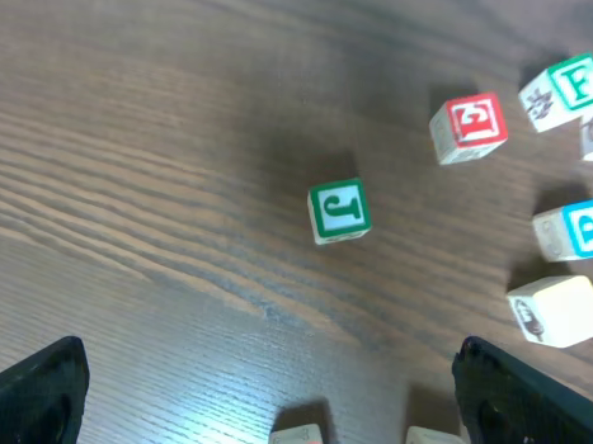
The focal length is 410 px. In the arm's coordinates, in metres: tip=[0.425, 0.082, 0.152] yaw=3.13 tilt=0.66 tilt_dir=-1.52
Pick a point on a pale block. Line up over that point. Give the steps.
Pale block: at (335, 201)
Going straight down, the gripper lands at: (276, 325)
Error right in the image ≈ 0.034 m
Error up in the image ≈ 0.069 m
Image right, in the arm's axes = (cos(yaw), sin(yaw)) = (cos(3.13), sin(3.13)) = (-1.000, 0.012)
Image up, in the arm's axes = (-sin(yaw), cos(yaw)) = (-0.012, -1.000)
Move = error right × image right + error up × image up = 0.034 × (-1.000, 0.012) + 0.069 × (-0.012, -1.000) = (-0.035, -0.069) m
New position = tip + move = (0.425, 0.082) + (-0.035, -0.069) = (0.390, 0.013) m
Distance to move = √((-0.035)² + (-0.069)²) = 0.077 m
Lined up before moving (within 0.02 m)? 0.077 ≥ 0.02, so no
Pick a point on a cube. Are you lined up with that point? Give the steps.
Cube: at (469, 126)
Going straight down, the gripper lands at: (276, 325)
Error right in the image ≈ 0.111 m
Error up in the image ≈ 0.113 m
Image right, in the arm's axes = (cos(yaw), sin(yaw)) = (cos(3.13), sin(3.13)) = (-1.000, 0.012)
Image up, in the arm's axes = (-sin(yaw), cos(yaw)) = (-0.012, -1.000)
Move = error right × image right + error up × image up = 0.111 × (-1.000, 0.012) + 0.113 × (-0.012, -1.000) = (-0.112, -0.112) m
New position = tip + move = (0.425, 0.082) + (-0.112, -0.112) = (0.313, -0.030) m
Distance to move = √((-0.112)² + (-0.112)²) = 0.158 m
Lined up (within 0.02 m)? 0.158 ≥ 0.02, so no
